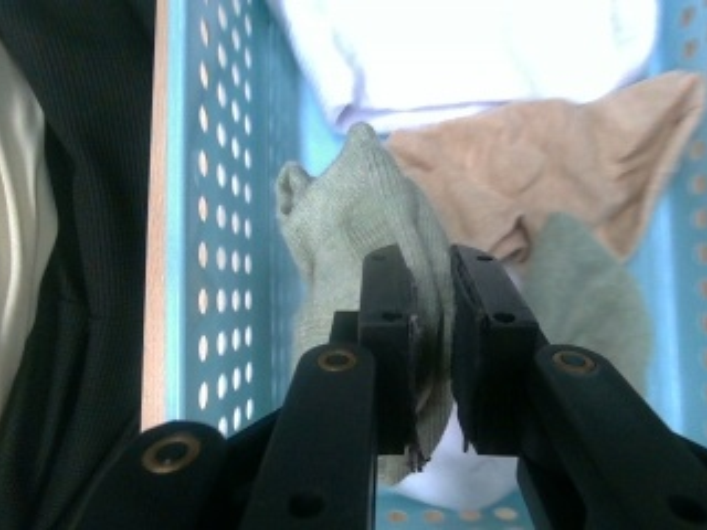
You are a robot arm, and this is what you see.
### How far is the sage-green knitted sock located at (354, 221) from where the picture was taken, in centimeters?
approx. 11.7cm

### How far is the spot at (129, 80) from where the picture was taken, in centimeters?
approx. 25.7cm

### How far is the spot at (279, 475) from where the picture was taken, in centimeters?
approx. 5.2cm

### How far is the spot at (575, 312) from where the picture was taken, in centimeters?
approx. 18.5cm

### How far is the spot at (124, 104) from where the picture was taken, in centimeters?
approx. 25.4cm

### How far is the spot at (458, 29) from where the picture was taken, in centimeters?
approx. 21.5cm

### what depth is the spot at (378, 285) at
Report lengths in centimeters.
approx. 8.9cm

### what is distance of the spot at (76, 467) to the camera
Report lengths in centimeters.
approx. 26.2cm

